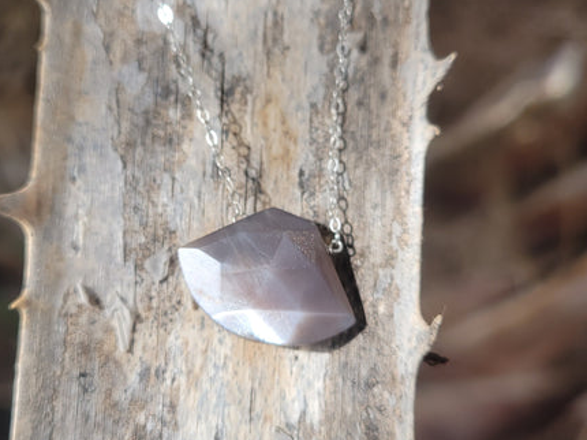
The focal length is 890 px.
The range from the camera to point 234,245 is 10.2 centimetres.
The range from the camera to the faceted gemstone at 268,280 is 10.4 centimetres.
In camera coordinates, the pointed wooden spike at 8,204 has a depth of 10.0 centimetres.
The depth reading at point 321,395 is 9.9 centimetres.
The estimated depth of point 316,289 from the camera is 10.1 centimetres.
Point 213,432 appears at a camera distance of 10.0 centimetres.
